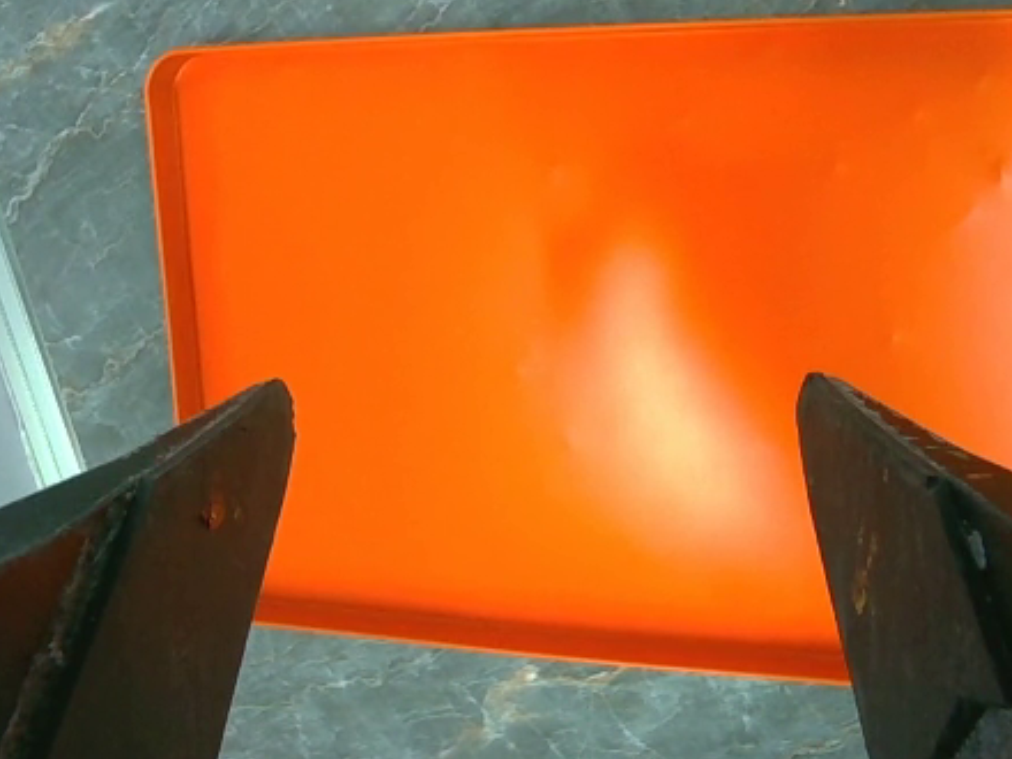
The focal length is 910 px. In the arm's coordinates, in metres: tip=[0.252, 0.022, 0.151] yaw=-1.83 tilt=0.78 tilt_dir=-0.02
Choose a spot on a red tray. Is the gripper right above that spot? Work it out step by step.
Red tray: at (543, 270)
Spot straight below the gripper: (652, 288)
Offset right in the picture: about -0.035 m
Offset up in the picture: about 0.005 m
Picture right, in the arm's axes = (cos(yaw), sin(yaw)) = (cos(-1.83), sin(-1.83)) = (-0.256, -0.967)
Picture up, in the arm's axes = (-sin(yaw), cos(yaw)) = (0.967, -0.256)
Move = offset right * picture right + offset up * picture up = -0.035 * (-0.256, -0.967) + 0.005 * (0.967, -0.256) = (0.014, 0.033) m
New position = tip + move = (0.252, 0.022) + (0.014, 0.033) = (0.266, 0.055) m
Distance to move = sqrt(0.014^2 + 0.033^2) = 0.036 m
Lined up (within 0.02 m)? 0.036 >= 0.02, so no
